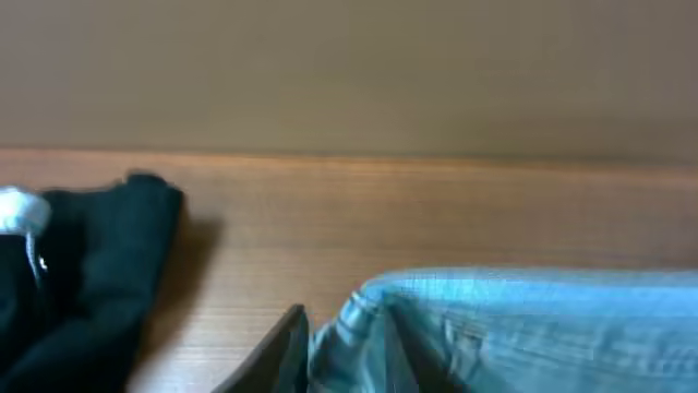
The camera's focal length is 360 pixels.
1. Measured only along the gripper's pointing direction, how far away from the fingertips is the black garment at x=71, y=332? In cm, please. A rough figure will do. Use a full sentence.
The axial distance from the jaws to the black garment at x=71, y=332 is 8 cm.
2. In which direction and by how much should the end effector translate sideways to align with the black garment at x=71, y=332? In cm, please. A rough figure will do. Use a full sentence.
Lining my fingers up with the black garment at x=71, y=332 takes a sideways move of 16 cm to the left.
